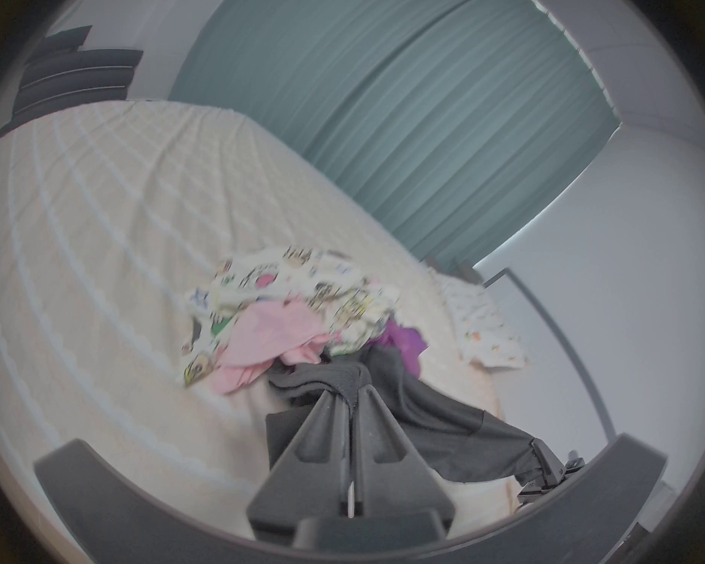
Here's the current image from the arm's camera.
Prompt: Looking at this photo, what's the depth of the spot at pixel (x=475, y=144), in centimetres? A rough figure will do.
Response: About 106 cm.

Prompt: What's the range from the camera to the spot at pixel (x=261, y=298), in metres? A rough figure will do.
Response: About 0.24 m.

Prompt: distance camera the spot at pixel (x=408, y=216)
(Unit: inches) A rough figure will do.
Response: About 57 in.

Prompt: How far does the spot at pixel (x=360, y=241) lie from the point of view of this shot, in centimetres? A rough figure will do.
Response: About 76 cm.

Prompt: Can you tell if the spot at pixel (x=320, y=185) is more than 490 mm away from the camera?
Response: Yes.

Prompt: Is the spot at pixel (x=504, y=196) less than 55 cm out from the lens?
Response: No.

